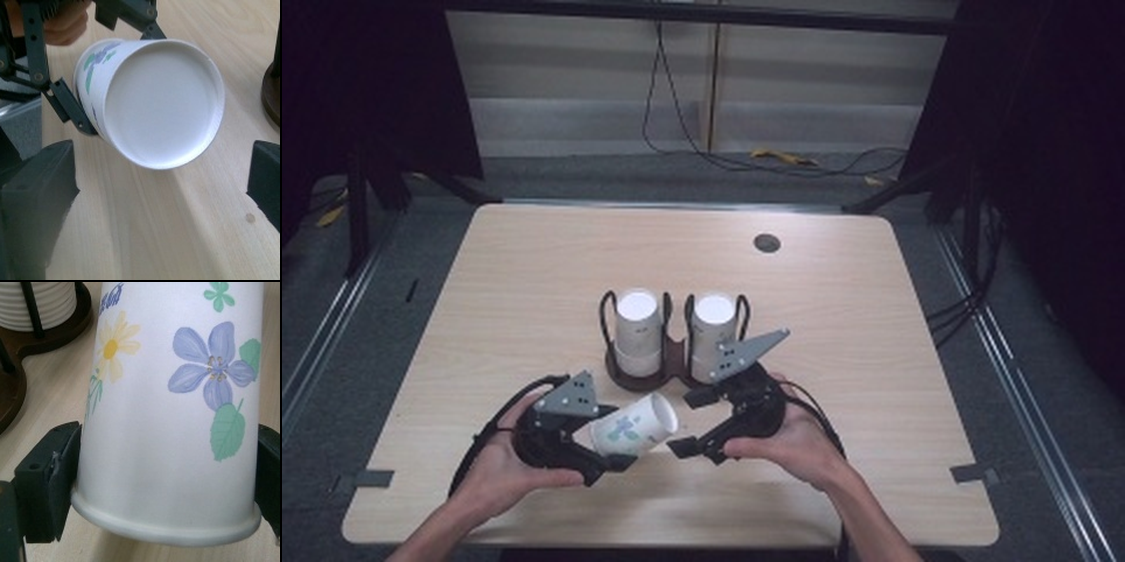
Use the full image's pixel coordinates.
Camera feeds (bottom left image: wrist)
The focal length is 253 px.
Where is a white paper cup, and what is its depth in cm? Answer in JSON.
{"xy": [167, 409], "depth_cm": 5.5}
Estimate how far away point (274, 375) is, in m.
0.213
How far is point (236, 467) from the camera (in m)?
0.056
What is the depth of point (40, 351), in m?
0.199
